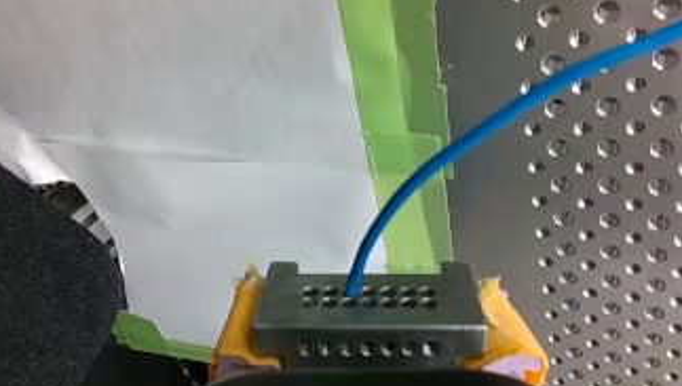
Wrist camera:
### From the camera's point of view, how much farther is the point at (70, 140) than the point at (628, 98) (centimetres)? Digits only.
20.2

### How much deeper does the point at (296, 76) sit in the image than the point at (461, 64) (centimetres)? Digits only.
4.3

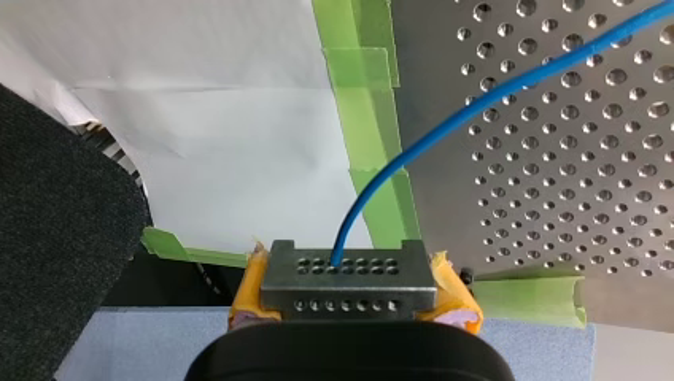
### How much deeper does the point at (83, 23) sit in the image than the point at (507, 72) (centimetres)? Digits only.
10.6

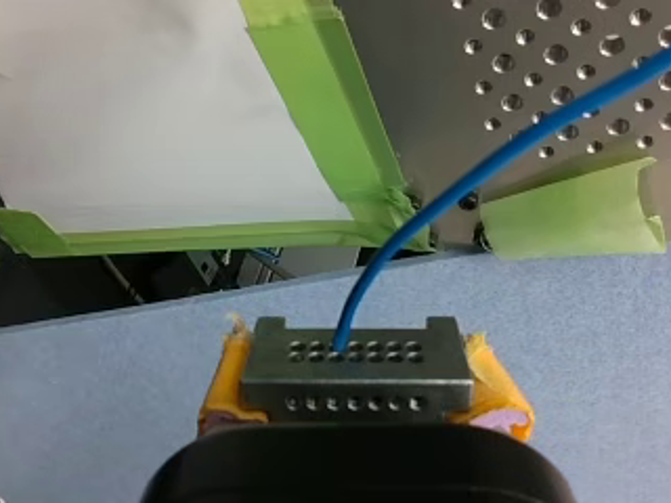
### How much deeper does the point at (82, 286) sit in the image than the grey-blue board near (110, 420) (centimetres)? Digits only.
25.5

